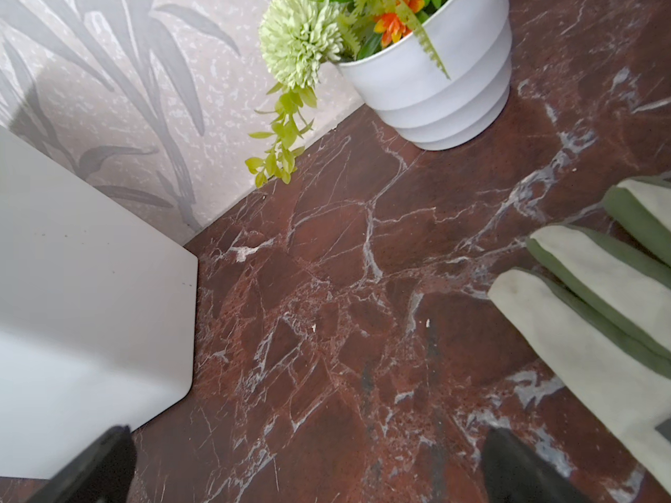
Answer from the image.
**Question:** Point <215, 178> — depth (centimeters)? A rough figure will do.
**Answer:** 53 cm.

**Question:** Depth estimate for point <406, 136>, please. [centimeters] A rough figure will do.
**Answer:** 32 cm.

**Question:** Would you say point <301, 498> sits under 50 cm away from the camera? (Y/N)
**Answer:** Y.

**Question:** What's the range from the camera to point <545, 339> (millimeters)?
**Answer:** 201 mm.

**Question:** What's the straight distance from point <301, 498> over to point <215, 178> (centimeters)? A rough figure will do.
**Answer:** 41 cm.

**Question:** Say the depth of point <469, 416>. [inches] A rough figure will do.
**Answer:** 9 in.

